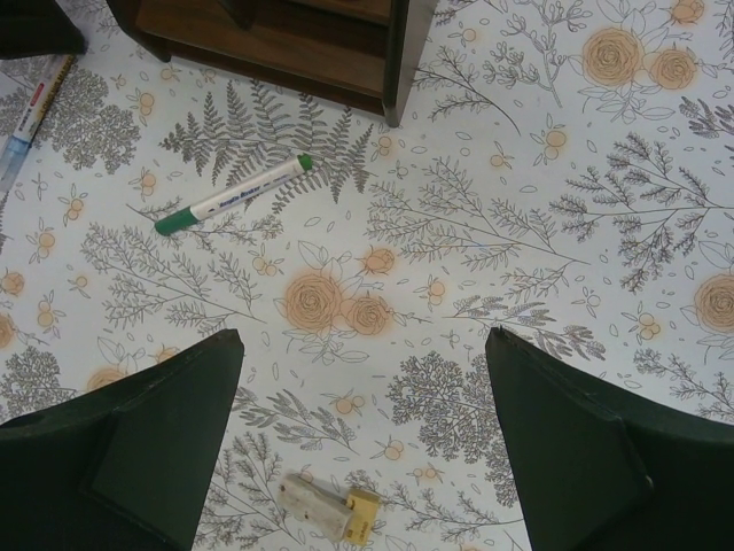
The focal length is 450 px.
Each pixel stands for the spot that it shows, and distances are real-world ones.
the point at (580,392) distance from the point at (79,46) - 0.396m
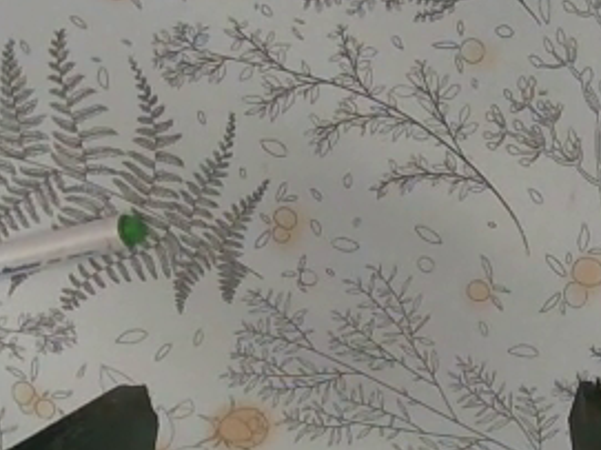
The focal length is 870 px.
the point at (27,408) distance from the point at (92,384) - 0.028m
